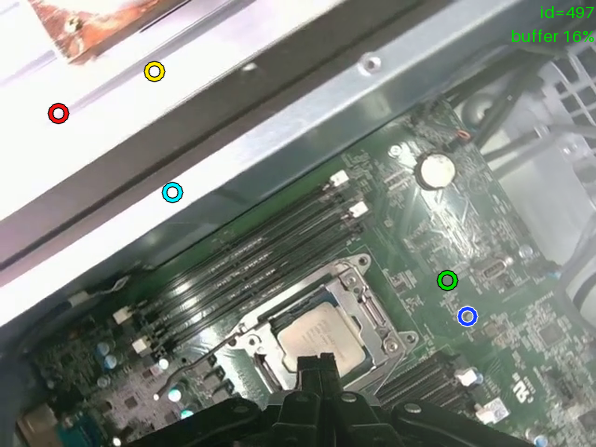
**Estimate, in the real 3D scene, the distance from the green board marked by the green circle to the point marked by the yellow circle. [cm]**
23.6 cm.

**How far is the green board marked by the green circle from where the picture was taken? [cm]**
22.5 cm.

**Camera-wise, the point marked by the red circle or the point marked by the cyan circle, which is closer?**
The point marked by the cyan circle.

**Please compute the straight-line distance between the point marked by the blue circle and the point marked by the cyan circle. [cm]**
20.7 cm.

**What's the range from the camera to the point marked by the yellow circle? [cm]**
25.0 cm.

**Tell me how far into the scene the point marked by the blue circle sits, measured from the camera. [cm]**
22.5 cm.

